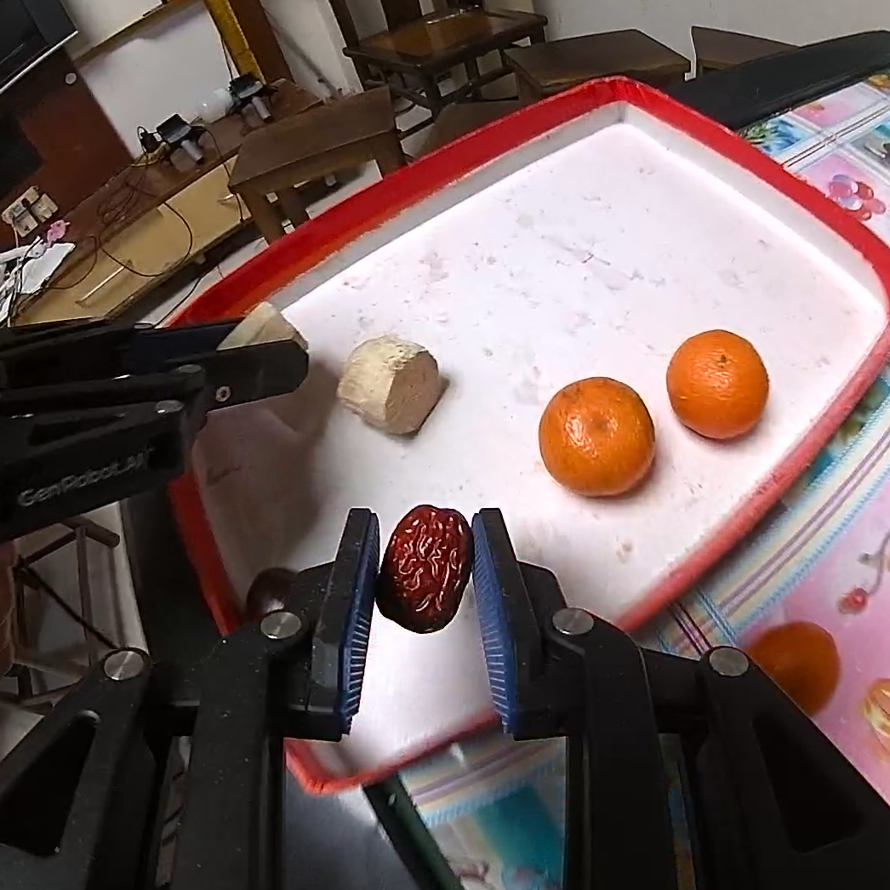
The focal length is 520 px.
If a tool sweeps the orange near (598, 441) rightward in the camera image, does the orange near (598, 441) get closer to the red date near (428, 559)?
no
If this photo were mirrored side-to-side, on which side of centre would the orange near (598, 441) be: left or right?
left
